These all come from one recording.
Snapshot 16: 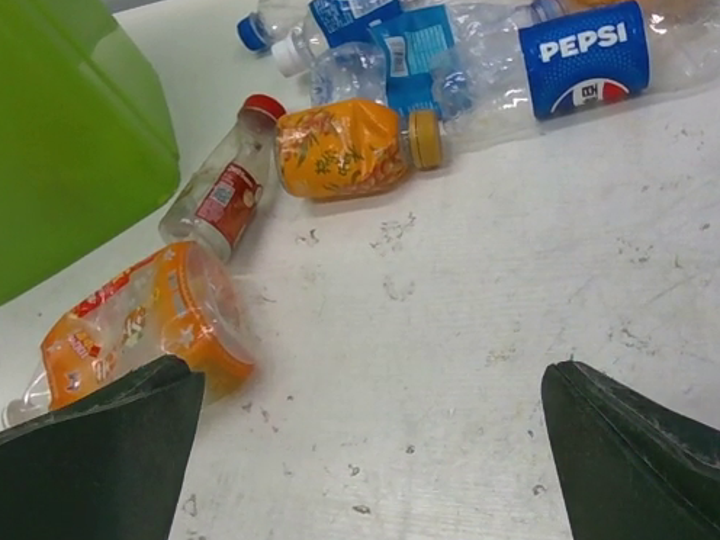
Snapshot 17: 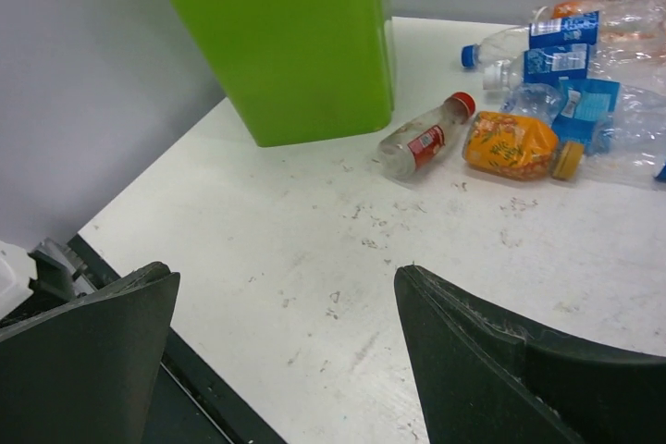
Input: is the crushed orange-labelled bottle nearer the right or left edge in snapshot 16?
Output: left
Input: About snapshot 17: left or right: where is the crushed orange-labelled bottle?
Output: right
